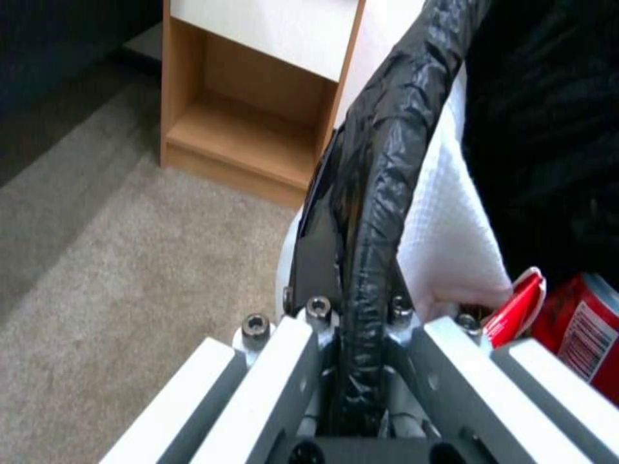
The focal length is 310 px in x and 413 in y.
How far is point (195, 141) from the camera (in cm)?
75.6
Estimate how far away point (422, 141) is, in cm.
8.5
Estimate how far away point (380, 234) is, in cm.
8.5
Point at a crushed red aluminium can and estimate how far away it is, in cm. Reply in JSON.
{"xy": [516, 314], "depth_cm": 15.6}
